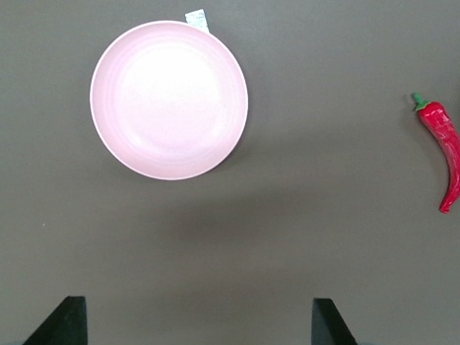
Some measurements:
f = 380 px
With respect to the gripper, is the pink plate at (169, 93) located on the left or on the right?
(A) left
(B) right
(A)
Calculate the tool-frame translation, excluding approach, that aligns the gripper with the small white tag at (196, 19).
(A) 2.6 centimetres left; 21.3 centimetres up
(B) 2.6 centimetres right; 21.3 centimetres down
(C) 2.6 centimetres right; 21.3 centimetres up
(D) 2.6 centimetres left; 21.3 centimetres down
(A)
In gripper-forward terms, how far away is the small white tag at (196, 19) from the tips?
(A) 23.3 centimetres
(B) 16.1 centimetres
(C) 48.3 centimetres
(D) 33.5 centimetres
(D)
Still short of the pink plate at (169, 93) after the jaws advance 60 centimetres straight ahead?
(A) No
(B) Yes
(A)
